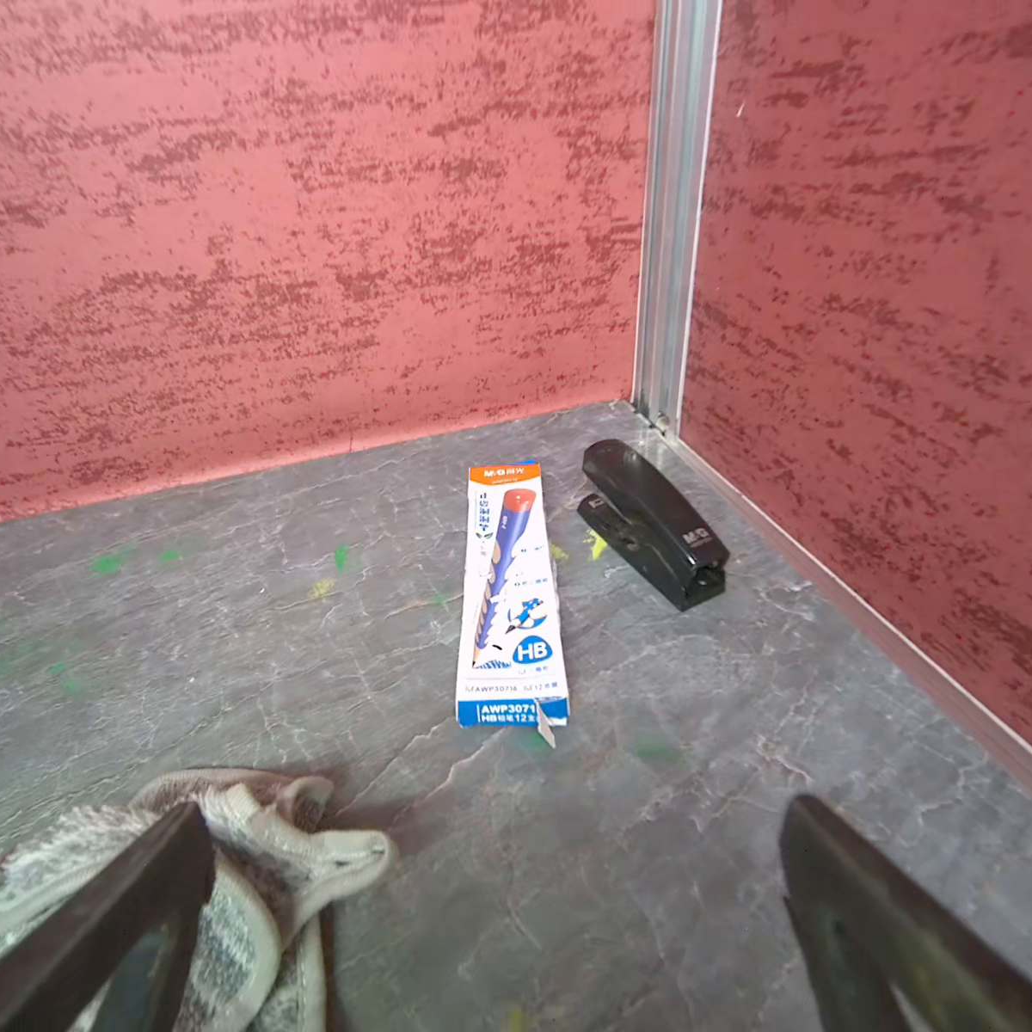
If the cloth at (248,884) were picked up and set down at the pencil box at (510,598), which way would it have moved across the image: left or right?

Right.

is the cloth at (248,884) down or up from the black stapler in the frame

Down.

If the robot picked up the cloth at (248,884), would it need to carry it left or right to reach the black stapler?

Right.

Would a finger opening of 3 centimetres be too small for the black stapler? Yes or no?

Yes.

